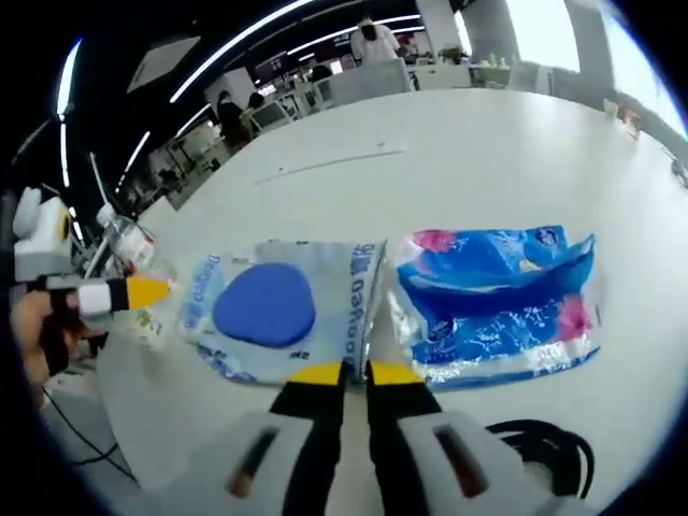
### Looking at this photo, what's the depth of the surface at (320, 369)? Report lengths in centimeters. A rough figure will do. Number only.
10

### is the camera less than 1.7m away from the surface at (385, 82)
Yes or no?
yes

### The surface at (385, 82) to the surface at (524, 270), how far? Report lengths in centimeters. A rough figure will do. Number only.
118

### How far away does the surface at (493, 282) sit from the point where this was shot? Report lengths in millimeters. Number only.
104

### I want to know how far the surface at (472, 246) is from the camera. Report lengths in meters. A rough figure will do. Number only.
0.13

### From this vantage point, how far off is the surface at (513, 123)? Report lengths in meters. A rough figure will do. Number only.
0.29

